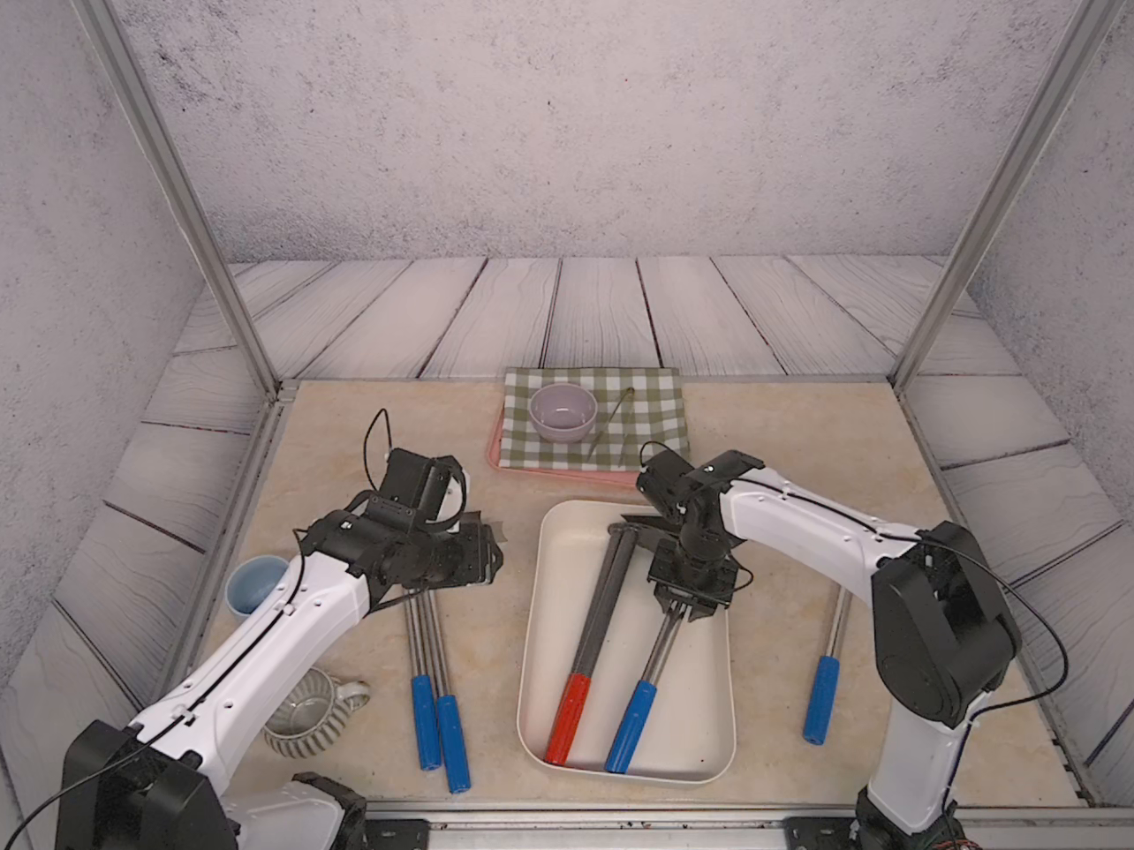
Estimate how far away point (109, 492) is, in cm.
81.5
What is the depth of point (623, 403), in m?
1.186
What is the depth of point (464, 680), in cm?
88.2
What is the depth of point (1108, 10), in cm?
78.9
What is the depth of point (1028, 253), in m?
0.948
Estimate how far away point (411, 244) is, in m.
1.067
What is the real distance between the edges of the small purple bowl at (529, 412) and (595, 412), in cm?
11.1
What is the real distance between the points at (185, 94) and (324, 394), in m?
0.524
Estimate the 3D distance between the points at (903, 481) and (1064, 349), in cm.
30.3
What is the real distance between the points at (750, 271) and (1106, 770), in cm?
81.8
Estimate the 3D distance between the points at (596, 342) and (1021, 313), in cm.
64.4
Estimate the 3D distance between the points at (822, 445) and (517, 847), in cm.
78.3
